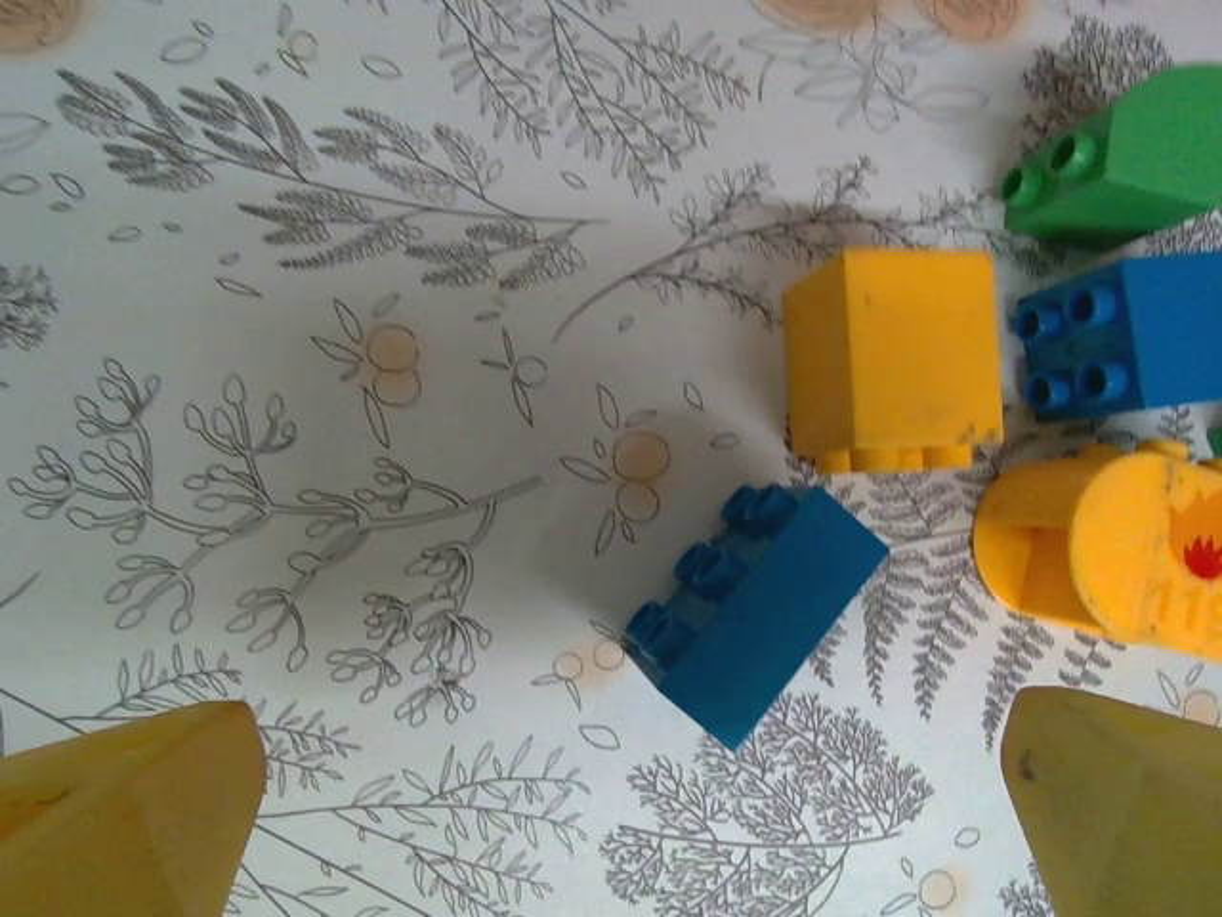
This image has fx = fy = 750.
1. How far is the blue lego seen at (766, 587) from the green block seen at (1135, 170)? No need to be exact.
About 117 mm
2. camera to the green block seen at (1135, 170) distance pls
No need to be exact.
About 153 mm
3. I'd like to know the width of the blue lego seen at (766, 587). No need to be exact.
About 31 mm
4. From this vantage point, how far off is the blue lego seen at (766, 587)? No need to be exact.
About 135 mm
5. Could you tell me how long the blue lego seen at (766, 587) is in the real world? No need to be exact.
About 46 mm
